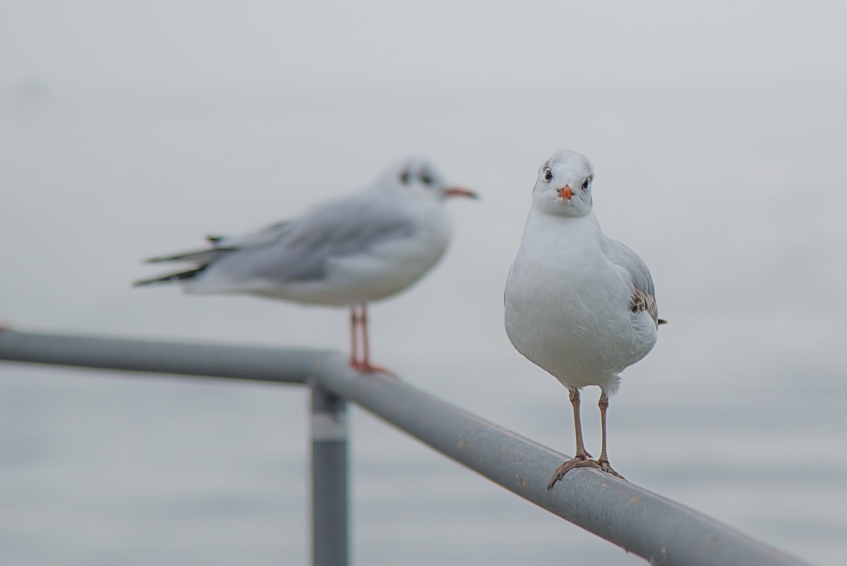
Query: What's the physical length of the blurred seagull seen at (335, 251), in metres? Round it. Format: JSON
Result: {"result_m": 0.4}
